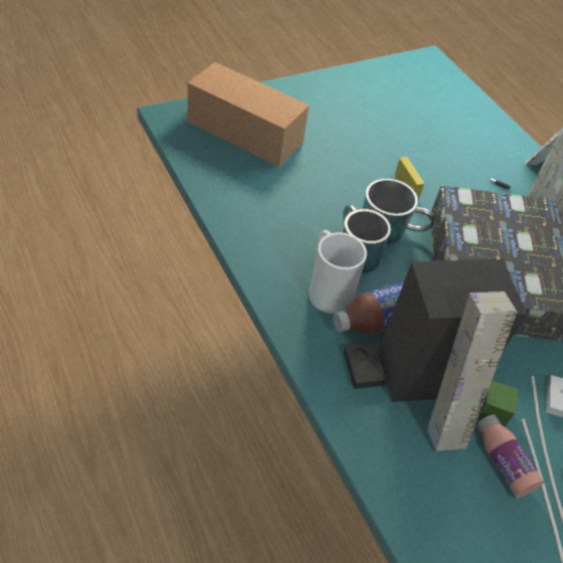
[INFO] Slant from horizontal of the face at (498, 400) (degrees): 1
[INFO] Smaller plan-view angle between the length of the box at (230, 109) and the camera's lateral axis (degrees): 32
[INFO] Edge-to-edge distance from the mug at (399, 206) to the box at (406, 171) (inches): 2.0
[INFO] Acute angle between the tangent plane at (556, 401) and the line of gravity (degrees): 89
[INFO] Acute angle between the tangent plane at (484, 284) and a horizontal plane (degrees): 0
